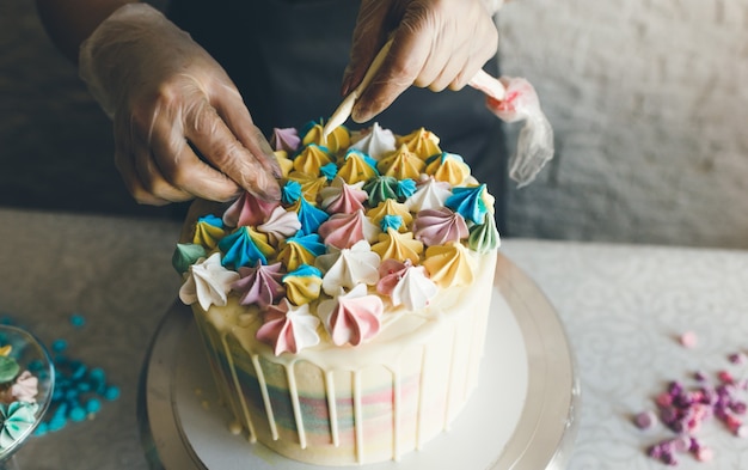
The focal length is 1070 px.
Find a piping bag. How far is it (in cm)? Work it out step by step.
Pixel: (500, 104)
Edges: (356, 87), (552, 133)
Apparent size = sqrt((552 - 356)**2 + (133 - 87)**2) = 201 px
Actual size ~ 12.9 cm
Depth = focal length * actual size / apparent size = 1070 * 12.9 / 201 = 68.7 cm
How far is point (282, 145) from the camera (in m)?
0.678
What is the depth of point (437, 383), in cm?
59.8
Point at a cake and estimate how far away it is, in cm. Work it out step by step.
Pixel: (345, 294)
Edges: (293, 457), (398, 136)
Apparent size = sqrt((398 - 293)**2 + (457 - 136)**2) = 338 px
Actual size ~ 18.7 cm
Depth = focal length * actual size / apparent size = 1070 * 18.7 / 338 = 59.2 cm
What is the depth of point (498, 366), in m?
0.669
